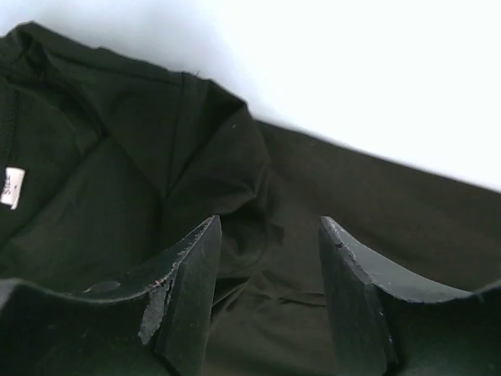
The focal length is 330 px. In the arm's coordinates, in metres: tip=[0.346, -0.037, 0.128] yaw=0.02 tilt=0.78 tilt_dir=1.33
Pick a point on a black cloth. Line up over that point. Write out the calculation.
Black cloth: at (133, 149)
Where the gripper would land: (244, 200)
Offset right in the image ≈ -0.069 m
Offset up in the image ≈ 0.033 m
Image right, in the arm's axes = (cos(yaw), sin(yaw)) = (cos(0.02), sin(0.02)) = (1.000, 0.020)
Image up, in the arm's axes = (-sin(yaw), cos(yaw)) = (-0.020, 1.000)
Move = offset right × image right + offset up × image up = -0.069 × (1.000, 0.020) + 0.033 × (-0.020, 1.000) = (-0.070, 0.032) m
Target = tip + move = (0.346, -0.037) + (-0.070, 0.032) = (0.276, -0.005) m
Length of the move = √((-0.070)² + 0.032²) = 0.077 m
Already lined up (within 0.02 m)? 0.077 ≥ 0.02, so no
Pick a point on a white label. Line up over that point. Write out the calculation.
White label: at (13, 174)
Where the gripper would land: (244, 200)
Offset right in the image ≈ -0.151 m
Offset up in the image ≈ 0.018 m
Image right, in the arm's axes = (cos(yaw), sin(yaw)) = (cos(0.02), sin(0.02)) = (1.000, 0.020)
Image up, in the arm's axes = (-sin(yaw), cos(yaw)) = (-0.020, 1.000)
Move = offset right × image right + offset up × image up = -0.151 × (1.000, 0.020) + 0.018 × (-0.020, 1.000) = (-0.151, 0.015) m
Target = tip + move = (0.346, -0.037) + (-0.151, 0.015) = (0.195, -0.022) m
Length of the move = √((-0.151)² + 0.015²) = 0.152 m
Already lined up (within 0.02 m)? 0.152 ≥ 0.02, so no
